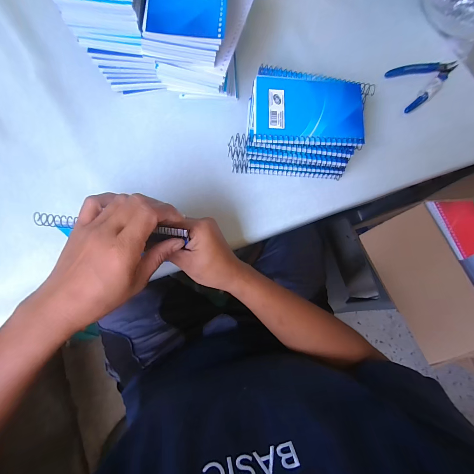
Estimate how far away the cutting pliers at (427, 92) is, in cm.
37.3
